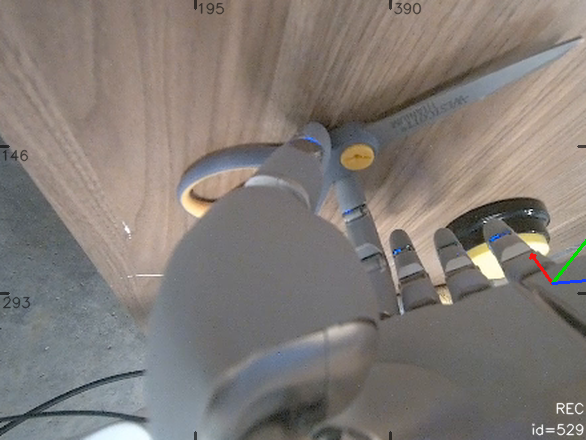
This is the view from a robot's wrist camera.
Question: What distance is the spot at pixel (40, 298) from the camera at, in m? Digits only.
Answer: 0.769

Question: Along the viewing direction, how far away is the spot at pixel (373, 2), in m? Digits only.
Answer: 0.092

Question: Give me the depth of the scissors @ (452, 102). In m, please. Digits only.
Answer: 0.116

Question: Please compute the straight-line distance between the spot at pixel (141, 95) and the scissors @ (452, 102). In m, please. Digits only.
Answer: 0.124

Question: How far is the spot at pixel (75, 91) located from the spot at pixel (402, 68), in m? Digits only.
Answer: 0.123

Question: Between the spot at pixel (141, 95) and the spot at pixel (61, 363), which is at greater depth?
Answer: spot at pixel (61, 363)

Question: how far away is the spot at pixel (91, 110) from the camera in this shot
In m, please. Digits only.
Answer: 0.134

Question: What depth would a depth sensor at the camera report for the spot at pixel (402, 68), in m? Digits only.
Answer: 0.109

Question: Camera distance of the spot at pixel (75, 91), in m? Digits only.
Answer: 0.127

